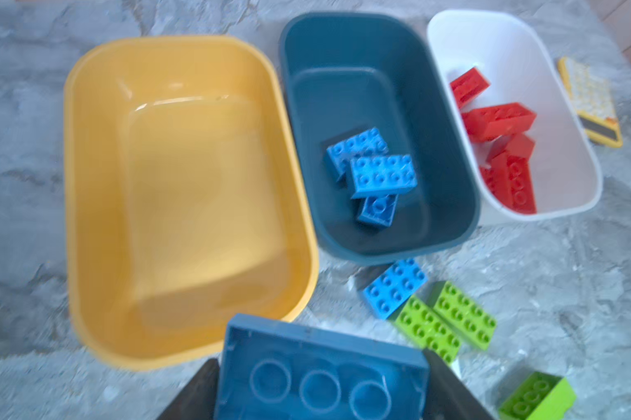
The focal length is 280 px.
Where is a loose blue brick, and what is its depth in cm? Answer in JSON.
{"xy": [395, 288], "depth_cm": 26.7}
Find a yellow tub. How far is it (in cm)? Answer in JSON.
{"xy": [76, 171], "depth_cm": 19.9}
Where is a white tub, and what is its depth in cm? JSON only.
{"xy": [573, 136], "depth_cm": 31.8}
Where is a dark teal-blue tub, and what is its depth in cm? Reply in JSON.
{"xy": [457, 179], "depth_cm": 27.7}
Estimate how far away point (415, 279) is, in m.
0.274
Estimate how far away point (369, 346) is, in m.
0.083
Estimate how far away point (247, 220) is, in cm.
27.3
